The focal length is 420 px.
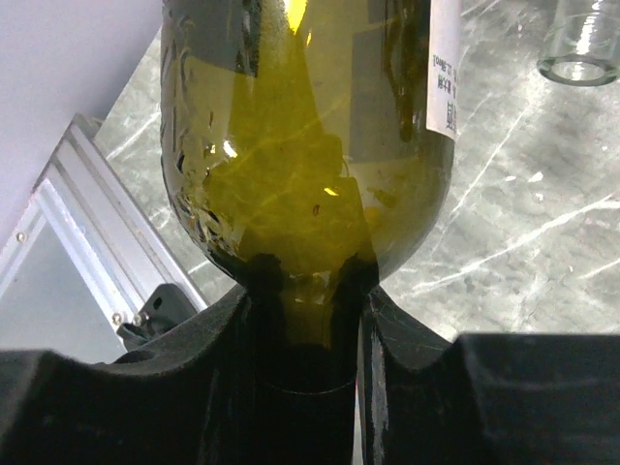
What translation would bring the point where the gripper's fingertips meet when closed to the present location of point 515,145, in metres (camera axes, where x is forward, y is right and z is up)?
(0.073, 0.110, 0.065)

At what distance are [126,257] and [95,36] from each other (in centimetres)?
19.0

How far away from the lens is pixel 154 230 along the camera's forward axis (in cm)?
35.3

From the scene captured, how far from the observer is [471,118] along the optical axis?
235 mm

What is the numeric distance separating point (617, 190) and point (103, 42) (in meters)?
0.400

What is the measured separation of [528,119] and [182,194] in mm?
197

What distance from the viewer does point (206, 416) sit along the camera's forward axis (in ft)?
0.244

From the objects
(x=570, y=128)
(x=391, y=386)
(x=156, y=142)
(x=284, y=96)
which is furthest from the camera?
(x=156, y=142)

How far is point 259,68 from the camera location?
86 millimetres

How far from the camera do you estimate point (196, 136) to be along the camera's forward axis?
0.316ft

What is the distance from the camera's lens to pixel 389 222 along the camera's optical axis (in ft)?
0.314

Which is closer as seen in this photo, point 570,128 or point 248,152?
point 248,152

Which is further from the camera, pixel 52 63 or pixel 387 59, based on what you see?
pixel 52 63

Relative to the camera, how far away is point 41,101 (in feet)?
1.236

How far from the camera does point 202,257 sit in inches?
12.86

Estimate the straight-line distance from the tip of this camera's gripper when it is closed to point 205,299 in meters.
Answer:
0.193

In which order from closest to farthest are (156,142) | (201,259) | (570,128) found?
(570,128)
(201,259)
(156,142)

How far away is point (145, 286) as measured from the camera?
350 millimetres

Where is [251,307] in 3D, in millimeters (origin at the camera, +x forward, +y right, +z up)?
(113, -16, -20)

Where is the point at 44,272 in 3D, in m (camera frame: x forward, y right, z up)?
(0.420, -0.259, -0.039)

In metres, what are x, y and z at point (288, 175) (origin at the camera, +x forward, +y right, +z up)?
(0.091, -0.005, 0.012)

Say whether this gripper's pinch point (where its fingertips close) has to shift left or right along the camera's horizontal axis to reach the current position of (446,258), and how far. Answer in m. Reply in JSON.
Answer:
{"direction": "right", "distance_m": 0.076}

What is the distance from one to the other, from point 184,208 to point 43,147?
1.274 feet

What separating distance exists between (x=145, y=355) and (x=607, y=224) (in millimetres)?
217

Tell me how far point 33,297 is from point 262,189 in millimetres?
431

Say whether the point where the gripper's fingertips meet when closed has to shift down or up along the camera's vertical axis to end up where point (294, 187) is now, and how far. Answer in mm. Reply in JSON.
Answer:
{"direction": "up", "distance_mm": 28}

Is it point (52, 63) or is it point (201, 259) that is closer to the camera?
point (201, 259)
